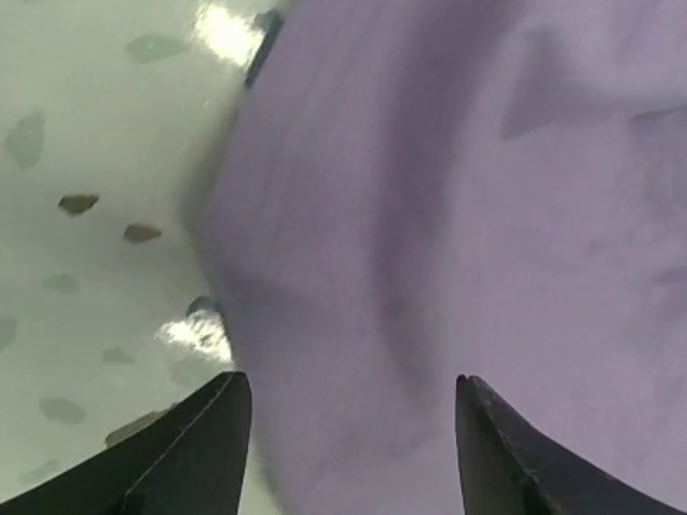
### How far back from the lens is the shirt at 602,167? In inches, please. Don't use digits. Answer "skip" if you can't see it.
Nine inches

